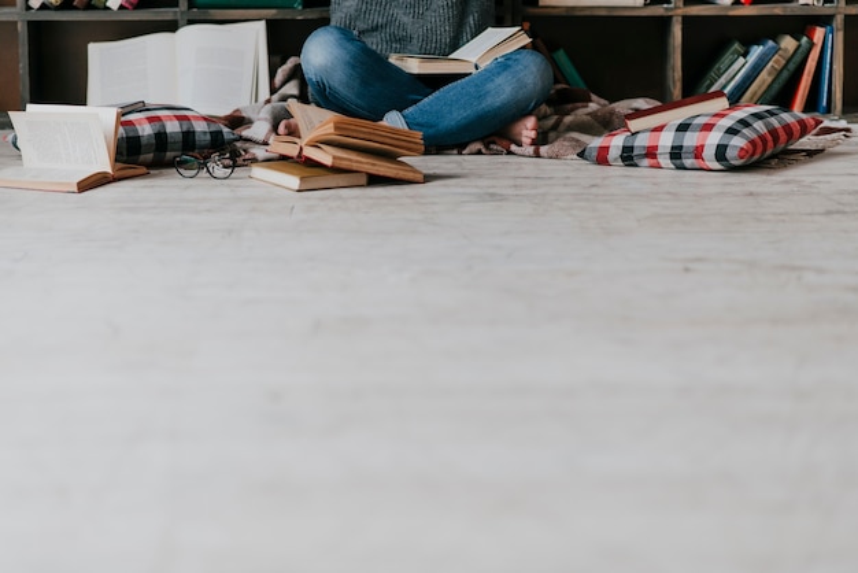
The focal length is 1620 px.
the closed book seen at (x=306, y=176) overall length	0.6 feet
the hardcover book seen at (x=184, y=67) overall length	1.3 feet
nearer to lens (the fringed blanket seen at (x=555, y=122) / the plaid cushion seen at (x=705, y=140))	the plaid cushion
camera proximity the red book seen at (x=676, y=110) vs the hardcover book seen at (x=184, y=67)	the red book
the closed book seen at (x=306, y=176) to the open book in lap seen at (x=466, y=54) dist	2.3 feet
the open book in lap seen at (x=466, y=54) vs the closed book seen at (x=306, y=176) nearer	the closed book
real distance the red book seen at (x=676, y=110) to the plaid cushion seen at (x=705, y=140)	0.4 feet
